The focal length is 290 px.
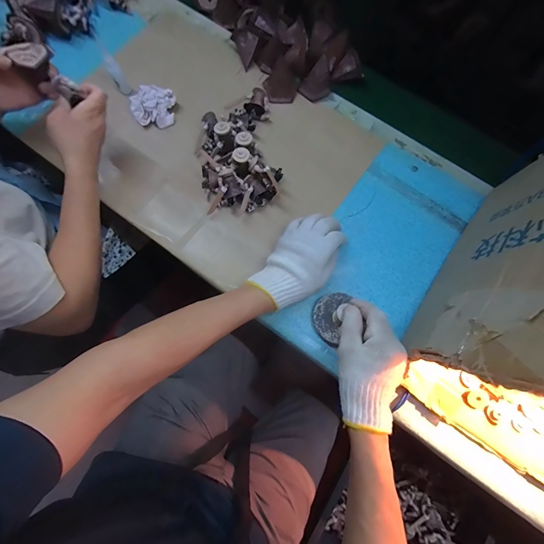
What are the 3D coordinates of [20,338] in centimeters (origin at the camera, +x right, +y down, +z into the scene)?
(-45.2, 11.9, 52.8)

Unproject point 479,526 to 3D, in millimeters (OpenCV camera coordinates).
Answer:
(424, 521, 601)

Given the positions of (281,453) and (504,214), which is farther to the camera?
(281,453)

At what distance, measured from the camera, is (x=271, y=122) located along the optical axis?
55.0 centimetres

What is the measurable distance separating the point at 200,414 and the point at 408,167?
602 mm

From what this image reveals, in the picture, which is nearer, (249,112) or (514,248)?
(514,248)

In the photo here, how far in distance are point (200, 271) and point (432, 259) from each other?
385mm

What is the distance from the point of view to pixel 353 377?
35.8 cm

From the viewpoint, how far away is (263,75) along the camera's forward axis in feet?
1.915

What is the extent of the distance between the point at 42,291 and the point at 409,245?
1.786ft

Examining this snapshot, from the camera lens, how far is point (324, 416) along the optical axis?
58.1 centimetres

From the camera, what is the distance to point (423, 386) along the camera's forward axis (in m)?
0.430

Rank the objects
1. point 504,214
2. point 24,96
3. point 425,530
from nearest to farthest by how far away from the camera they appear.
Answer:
point 504,214, point 24,96, point 425,530

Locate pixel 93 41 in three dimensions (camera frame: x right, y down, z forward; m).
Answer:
(-0.364, -0.469, 0.598)

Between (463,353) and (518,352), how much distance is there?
5.5 cm

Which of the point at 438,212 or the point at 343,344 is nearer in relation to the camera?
the point at 343,344

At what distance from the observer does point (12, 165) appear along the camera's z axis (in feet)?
1.898

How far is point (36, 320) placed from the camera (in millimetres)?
389

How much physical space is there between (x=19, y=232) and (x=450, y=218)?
2.268 feet

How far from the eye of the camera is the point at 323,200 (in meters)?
0.518

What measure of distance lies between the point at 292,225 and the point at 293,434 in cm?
40.8

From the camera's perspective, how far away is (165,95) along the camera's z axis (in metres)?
0.535

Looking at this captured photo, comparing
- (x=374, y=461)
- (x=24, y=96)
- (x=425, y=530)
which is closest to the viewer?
(x=374, y=461)
